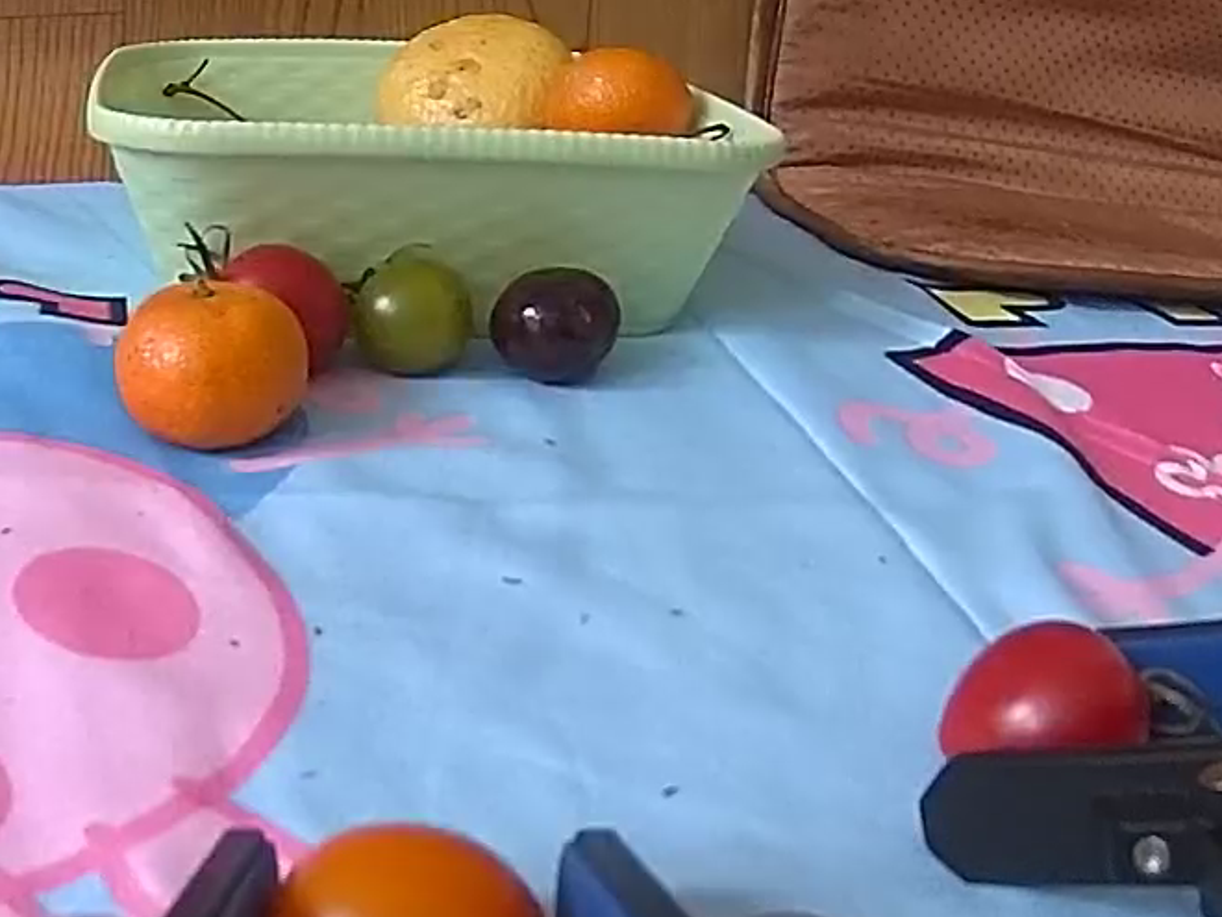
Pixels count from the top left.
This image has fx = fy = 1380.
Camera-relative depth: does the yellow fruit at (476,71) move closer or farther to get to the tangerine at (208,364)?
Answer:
closer
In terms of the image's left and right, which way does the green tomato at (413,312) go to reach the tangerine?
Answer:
left
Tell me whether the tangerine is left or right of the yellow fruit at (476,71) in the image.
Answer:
left
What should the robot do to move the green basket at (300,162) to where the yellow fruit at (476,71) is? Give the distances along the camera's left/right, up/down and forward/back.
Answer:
4.1 centimetres right; 5.8 centimetres up; 10.3 centimetres forward
